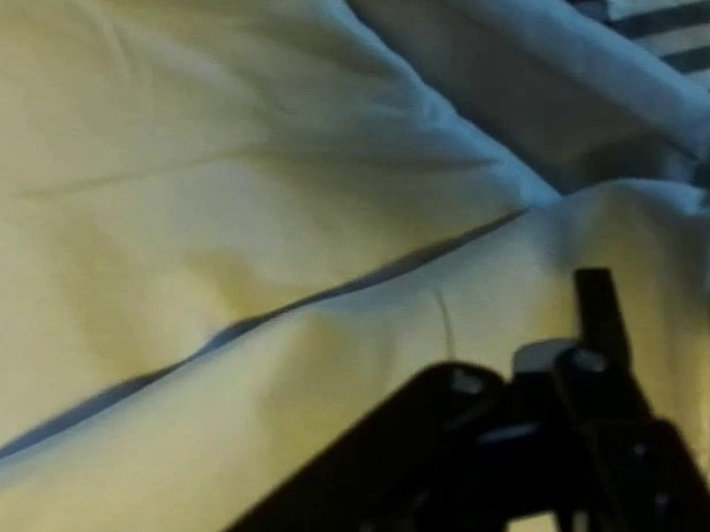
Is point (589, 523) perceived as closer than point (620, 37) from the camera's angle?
Yes

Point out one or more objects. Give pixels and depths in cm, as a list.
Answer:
- crumpled light grey cloth (116, 167): 20.2 cm

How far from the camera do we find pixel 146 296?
0.215 meters

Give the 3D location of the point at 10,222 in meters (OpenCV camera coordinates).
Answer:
(-0.076, -0.010, 0.209)

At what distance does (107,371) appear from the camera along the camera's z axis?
0.226m

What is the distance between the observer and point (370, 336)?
0.674 feet

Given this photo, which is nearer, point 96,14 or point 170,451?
point 96,14

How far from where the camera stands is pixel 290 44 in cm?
18.3

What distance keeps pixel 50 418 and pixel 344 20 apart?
0.127 m

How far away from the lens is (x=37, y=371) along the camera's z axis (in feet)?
0.744

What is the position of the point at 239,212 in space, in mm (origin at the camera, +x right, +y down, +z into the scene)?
(-26, -12, 205)

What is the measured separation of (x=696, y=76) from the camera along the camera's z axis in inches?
7.36

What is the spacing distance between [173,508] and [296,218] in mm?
82

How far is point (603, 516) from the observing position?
0.283 ft

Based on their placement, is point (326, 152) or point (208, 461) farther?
point (208, 461)

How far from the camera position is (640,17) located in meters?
0.183

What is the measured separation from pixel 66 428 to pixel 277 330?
0.062m

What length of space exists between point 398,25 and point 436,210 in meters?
0.042
